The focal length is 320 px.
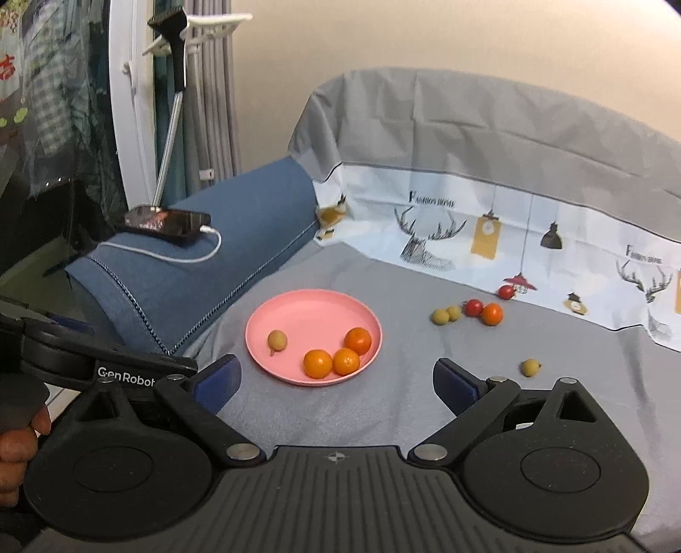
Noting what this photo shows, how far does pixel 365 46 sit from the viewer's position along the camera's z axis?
0.742m

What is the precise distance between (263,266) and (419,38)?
749 millimetres

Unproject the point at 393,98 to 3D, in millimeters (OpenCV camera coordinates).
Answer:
(137, -459, 679)

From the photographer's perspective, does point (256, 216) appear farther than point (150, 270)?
Yes

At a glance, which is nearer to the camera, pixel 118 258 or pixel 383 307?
pixel 118 258

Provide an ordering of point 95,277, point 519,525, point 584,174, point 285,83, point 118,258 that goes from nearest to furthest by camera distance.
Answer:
point 519,525 < point 95,277 < point 118,258 < point 584,174 < point 285,83

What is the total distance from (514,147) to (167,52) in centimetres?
98.1

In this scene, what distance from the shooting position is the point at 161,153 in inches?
34.13

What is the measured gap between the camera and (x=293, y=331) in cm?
47.9

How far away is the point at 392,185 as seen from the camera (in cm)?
75.6

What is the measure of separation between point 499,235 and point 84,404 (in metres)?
0.781

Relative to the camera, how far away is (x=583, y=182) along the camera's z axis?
0.569 metres

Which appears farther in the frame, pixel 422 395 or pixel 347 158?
pixel 347 158

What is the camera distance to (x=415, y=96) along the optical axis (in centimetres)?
65.9

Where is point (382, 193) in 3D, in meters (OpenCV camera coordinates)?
(0.112, -0.230, 0.771)

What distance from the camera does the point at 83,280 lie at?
31.3 cm

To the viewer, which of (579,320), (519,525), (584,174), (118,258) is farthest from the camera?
(584,174)

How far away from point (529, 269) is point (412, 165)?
0.371 metres

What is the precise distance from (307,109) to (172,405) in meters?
0.838

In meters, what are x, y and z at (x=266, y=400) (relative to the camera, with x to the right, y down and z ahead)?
(-0.090, 0.145, 0.376)

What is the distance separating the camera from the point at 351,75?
697 millimetres

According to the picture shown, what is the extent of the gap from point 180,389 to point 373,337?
0.393m

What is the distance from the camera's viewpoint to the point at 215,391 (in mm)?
104
